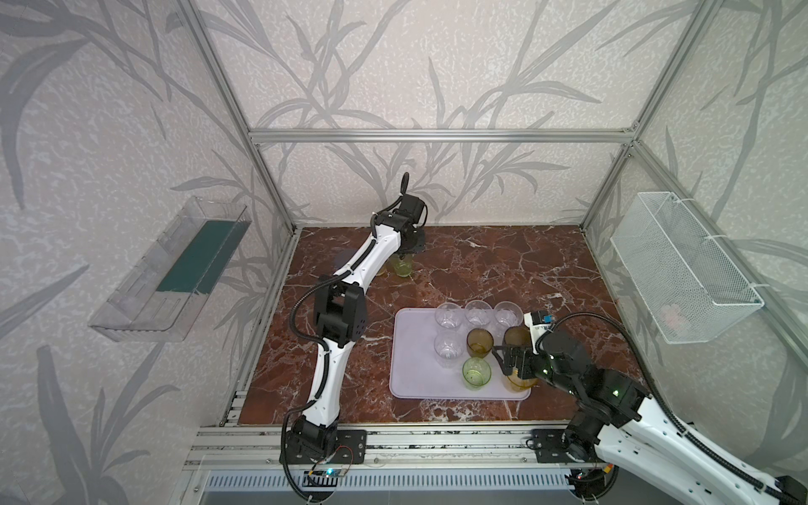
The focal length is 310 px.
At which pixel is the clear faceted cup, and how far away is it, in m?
(509, 313), 0.940 m
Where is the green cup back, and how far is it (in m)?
(477, 371), 0.865 m
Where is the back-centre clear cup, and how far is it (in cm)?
(478, 313), 94.0 cm
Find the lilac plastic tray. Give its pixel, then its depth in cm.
(428, 355), 90.0 cm
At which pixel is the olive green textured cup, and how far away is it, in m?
(479, 343), 0.906 m
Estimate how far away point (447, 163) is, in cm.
107.5
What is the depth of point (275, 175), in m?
1.094
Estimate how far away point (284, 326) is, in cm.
96.5
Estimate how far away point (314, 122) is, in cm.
95.2
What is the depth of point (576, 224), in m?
1.272
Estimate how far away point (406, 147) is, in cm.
102.6
